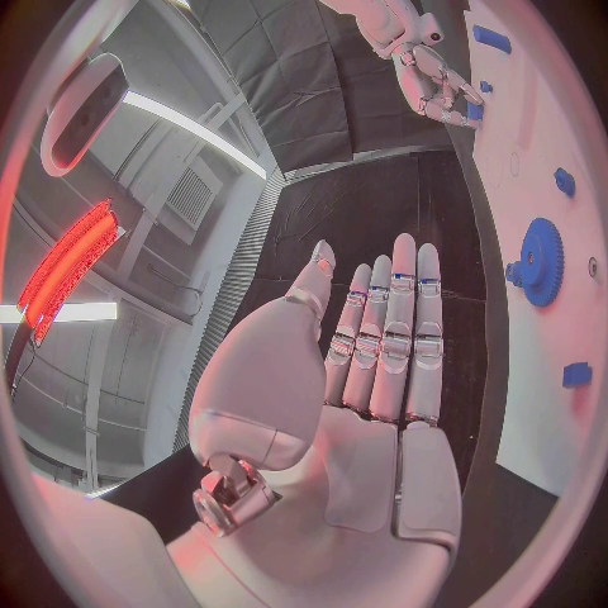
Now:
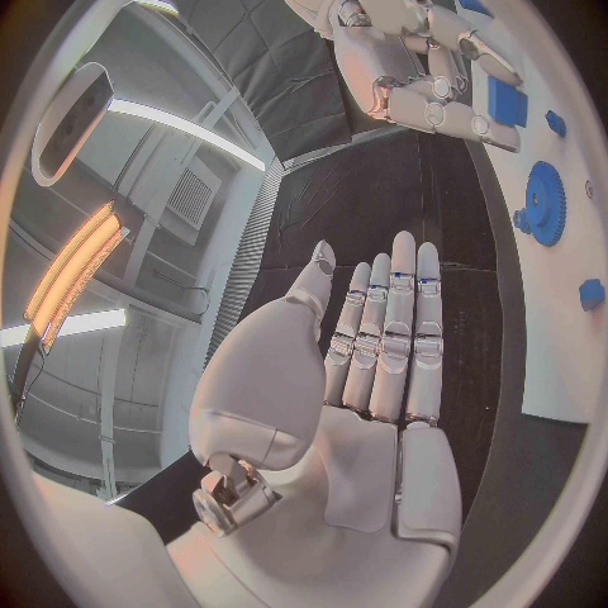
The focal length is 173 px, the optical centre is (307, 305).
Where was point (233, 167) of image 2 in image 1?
[235, 171]
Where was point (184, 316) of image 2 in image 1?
[175, 315]
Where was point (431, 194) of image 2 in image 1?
[427, 219]
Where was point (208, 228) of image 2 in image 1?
[205, 230]
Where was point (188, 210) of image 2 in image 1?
[187, 210]
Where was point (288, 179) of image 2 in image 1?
[288, 190]
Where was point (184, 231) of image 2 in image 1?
[181, 229]
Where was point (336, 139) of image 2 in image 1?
[337, 156]
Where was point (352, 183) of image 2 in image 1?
[351, 201]
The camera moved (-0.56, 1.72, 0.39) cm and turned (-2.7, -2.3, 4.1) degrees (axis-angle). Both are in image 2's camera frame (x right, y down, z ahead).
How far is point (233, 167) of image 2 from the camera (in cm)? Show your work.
Match in image 1: (235, 171)
Lens distortion: too large to triangulate
Depth ≈ 210.3 cm
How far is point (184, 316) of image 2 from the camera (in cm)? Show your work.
Match in image 1: (175, 315)
Lens distortion: too large to triangulate
Depth ≈ 172.7 cm
